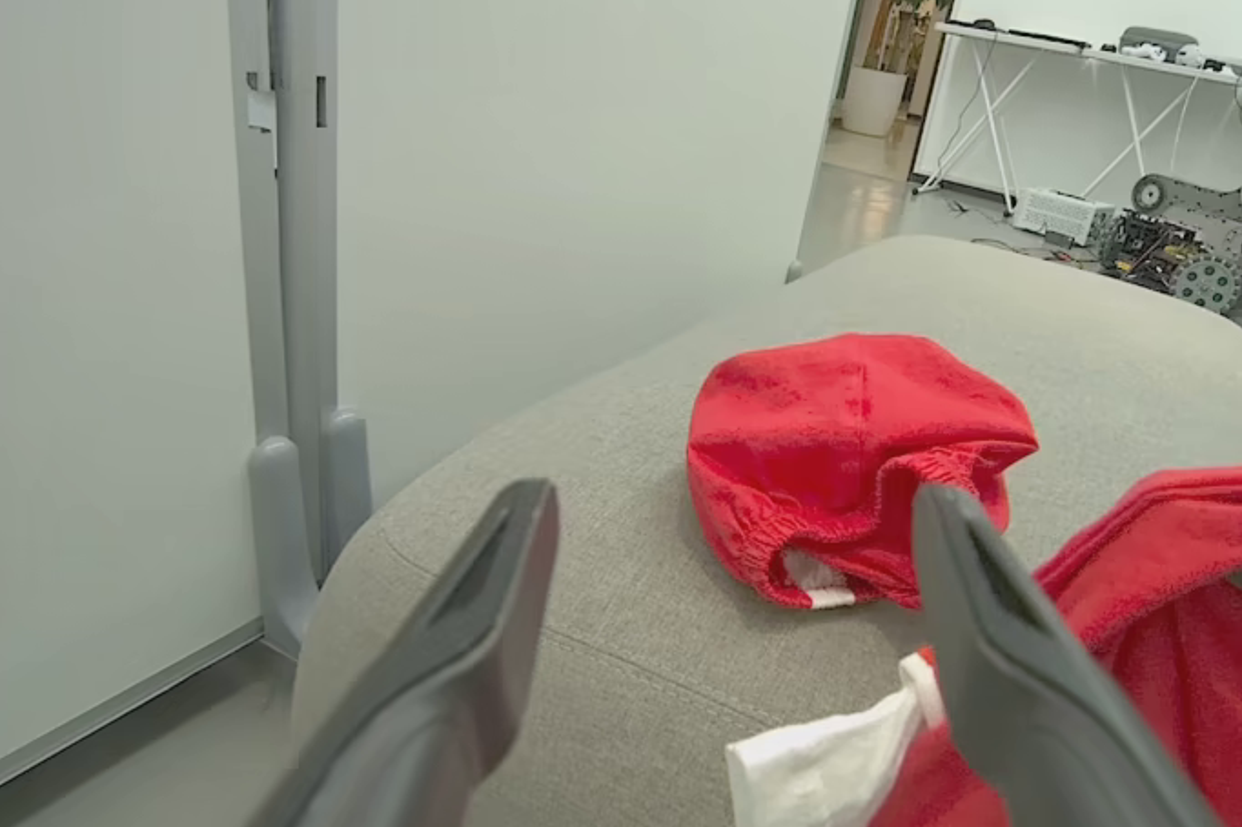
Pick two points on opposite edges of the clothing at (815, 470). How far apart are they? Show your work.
True span ≈ 13.6 cm
Edge pixels: (689, 473), (1006, 467)
Apparent span = √((1006 − 689)² + (473 − 467)²) = 317 px
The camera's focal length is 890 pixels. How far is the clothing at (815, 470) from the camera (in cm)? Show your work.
Depth = focal length × true span ÷ apparent span = 890 × 13.6 ÷ 317 = 38.2 cm
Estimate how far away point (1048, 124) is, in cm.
388.7
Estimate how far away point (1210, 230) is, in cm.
297.1
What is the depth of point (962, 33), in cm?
388.9
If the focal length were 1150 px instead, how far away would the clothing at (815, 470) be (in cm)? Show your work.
Depth = focal length × true span ÷ apparent span = 1150 × 13.6 ÷ 317 = 49.3 cm
